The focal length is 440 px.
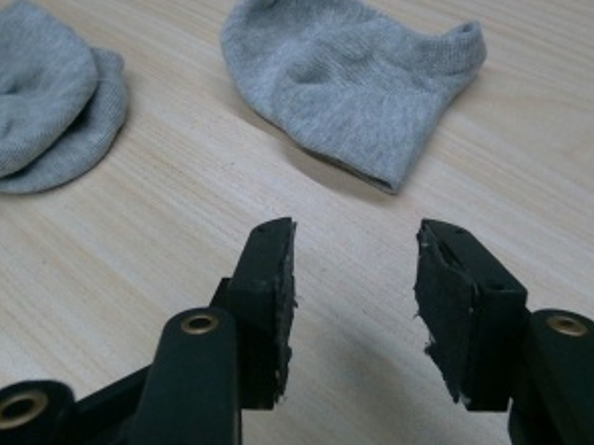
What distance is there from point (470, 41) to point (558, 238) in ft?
0.26

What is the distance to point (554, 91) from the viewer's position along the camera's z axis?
6.95 inches

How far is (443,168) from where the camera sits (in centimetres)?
15.9

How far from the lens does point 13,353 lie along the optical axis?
0.13 metres

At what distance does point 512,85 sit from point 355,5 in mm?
75

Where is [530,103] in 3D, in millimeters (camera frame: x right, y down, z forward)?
(95, -48, 174)

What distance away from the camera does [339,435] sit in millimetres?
115

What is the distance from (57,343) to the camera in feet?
0.44

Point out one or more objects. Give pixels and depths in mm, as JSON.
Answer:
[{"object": "held sock", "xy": [13, 105], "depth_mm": 164}, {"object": "loose sock", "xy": [355, 75], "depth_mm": 173}]

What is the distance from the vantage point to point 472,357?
71 mm

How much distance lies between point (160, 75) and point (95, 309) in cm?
10.6

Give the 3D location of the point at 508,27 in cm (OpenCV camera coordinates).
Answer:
(9.9, -9.2, 20.0)

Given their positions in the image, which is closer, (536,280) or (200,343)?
(200,343)

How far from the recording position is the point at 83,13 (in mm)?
219

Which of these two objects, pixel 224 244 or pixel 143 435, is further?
pixel 224 244

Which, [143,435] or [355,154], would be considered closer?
[143,435]

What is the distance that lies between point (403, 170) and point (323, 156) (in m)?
0.03

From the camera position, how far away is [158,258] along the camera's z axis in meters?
0.15
